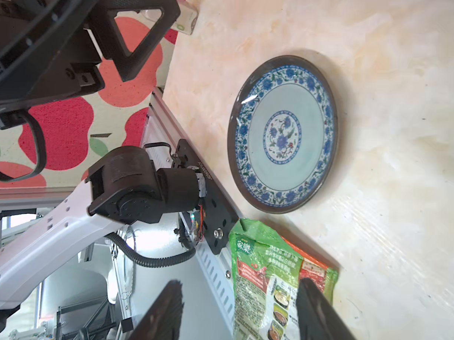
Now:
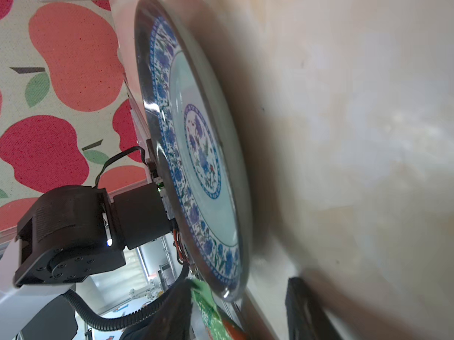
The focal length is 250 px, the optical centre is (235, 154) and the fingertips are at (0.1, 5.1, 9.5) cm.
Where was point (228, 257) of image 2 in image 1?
[289, 195]
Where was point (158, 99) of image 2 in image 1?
[245, 105]
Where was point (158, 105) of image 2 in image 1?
[243, 109]
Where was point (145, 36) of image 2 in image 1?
[265, 71]
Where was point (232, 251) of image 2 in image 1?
[294, 190]
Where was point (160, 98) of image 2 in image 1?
[247, 105]
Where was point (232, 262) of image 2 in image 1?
[295, 195]
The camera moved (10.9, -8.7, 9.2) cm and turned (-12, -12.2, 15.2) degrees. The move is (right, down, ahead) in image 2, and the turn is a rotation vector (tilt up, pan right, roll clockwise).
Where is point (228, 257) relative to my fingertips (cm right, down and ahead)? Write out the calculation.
Match in image 1: (289, 195)
Lens distortion: small
Without the rotation = (289, 195) rotated by (12, 12.2, -15.2) degrees = (350, 120)
Parallax in y = 120 - 257 = -137 px
Pixels from centre = 120 - 154 = -34 px
Depth = (focal length × move down - pixels from centre × move ahead) / parallax = (250 × (-8.7) - (-34) × 9.2) / (-137) = (-2175 - (-312.8)) / (-137) = -1862.2 / (-137) = 13.6 cm
Right of the camera ≈ -0.4 cm
Down from the camera ≈ 5.2 cm
Offset = (right, down, depth) - fingertips = (-0.4, 5.2, 13.6) - (0.1, 5.1, 9.5) = (-0.5, 0.1, 4.1) cm
If I closed now, would that point be between the fingertips? no
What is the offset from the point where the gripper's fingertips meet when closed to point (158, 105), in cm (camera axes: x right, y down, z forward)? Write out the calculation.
Match in image 1: (243, 109)
Lens distortion: small
Without the rotation = (243, 109) rotated by (12, 12.2, -15.2) degrees = (279, 42)
Parallax in x = 279 - 158 = 121 px
Pixels from centre = 279 - 235 = 44 px
Depth = (focal length × move right - pixels from centre × move ahead) / parallax = (250 × 10.9 - 44 × 9.2) / 121 = (2725 - 404.8) / 121 = 2320.2 / 121 = 19.2 cm
Right of the camera ≈ -5.9 cm
Down from the camera ≈ -3.5 cm
Offset = (right, down, depth) - fingertips = (-5.9, -3.5, 19.2) - (0.1, 5.1, 9.5) = (-6.0, -8.6, 9.7) cm
If I closed now, would that point be between the fingertips? no
